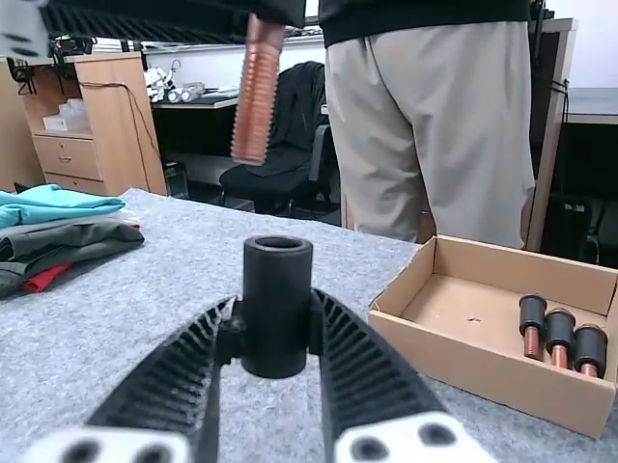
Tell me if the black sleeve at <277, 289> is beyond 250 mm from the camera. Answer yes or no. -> no
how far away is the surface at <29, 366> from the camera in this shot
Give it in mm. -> That's 337 mm.
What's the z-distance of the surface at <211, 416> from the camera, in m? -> I'd say 0.091 m.
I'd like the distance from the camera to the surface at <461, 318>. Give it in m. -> Close to 0.338 m.
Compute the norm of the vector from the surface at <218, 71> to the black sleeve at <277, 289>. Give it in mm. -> 2303 mm or so.
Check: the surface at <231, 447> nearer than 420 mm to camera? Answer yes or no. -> yes
